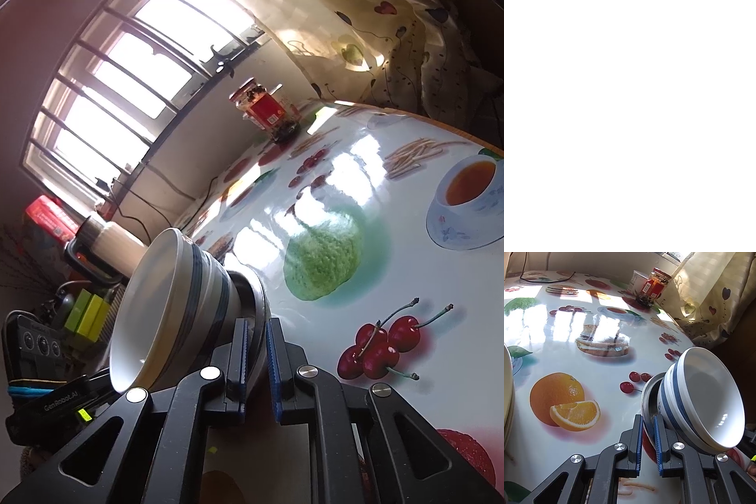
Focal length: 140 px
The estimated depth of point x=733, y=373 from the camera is 80.9cm.
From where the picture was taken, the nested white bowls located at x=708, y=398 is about 15.1cm away.
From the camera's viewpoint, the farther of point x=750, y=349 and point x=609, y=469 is point x=750, y=349.
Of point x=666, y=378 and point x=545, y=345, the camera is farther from point x=545, y=345.
